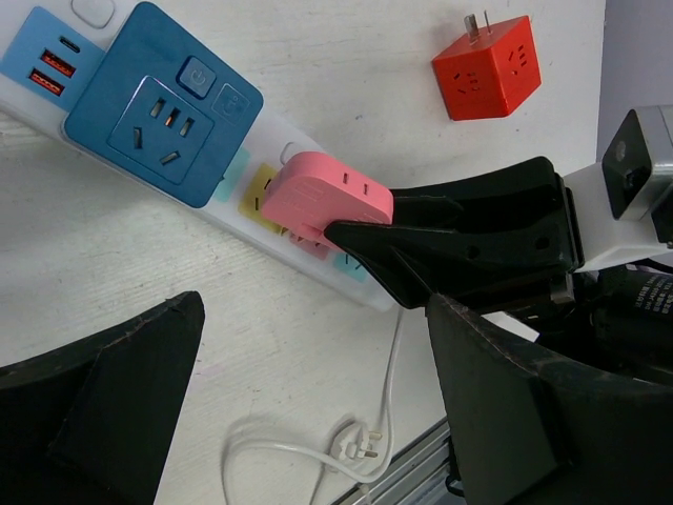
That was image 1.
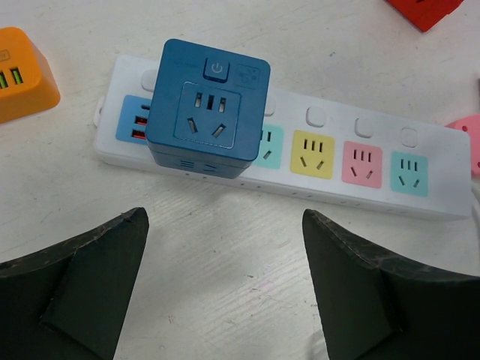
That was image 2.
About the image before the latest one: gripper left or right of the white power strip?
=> Right
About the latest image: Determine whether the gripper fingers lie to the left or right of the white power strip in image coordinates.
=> Left
